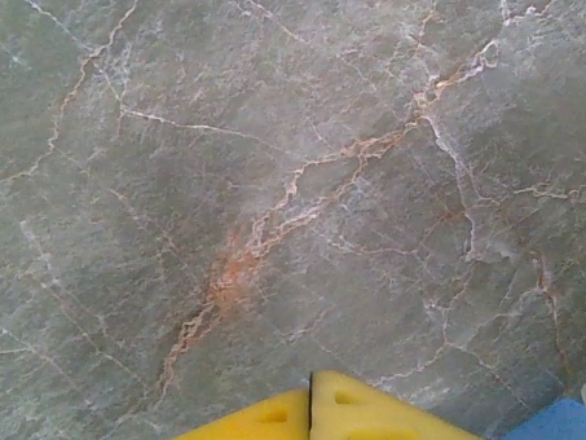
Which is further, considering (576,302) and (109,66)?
(576,302)

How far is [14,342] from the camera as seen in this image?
112mm

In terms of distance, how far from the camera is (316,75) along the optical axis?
0.12 metres

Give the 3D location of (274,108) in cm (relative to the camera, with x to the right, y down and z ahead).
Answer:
(-0.4, -2.6, 11.8)

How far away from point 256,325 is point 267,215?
27 mm

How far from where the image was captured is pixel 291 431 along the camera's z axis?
0.233 feet

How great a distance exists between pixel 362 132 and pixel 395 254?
0.03 metres

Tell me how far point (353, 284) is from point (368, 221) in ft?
0.05

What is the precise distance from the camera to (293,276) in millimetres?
123

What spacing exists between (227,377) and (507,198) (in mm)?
85

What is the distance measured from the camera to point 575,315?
0.14 meters

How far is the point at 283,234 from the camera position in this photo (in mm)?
122

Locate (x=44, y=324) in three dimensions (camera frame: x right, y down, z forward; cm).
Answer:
(-5.4, 2.3, 11.3)

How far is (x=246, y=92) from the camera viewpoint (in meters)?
0.12

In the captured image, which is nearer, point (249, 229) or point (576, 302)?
point (249, 229)

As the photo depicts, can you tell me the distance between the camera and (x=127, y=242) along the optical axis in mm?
114

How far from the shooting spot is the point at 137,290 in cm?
11.6

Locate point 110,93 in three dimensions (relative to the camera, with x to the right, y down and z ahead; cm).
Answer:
(-3.9, -2.7, 11.0)

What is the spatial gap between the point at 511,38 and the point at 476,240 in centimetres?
5.3

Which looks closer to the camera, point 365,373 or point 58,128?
point 58,128

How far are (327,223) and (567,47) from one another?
8.0cm
